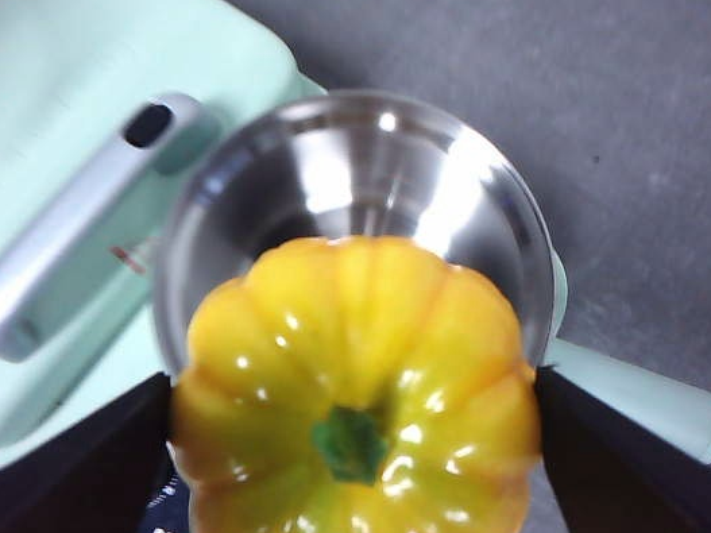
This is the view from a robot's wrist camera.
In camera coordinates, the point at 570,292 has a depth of 0.376 metres.
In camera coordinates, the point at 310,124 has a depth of 0.256 metres.
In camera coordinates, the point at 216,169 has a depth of 0.247 metres.
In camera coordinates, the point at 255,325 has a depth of 0.108 metres.
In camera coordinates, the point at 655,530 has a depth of 0.081 metres.
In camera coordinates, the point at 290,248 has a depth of 0.117 metres.
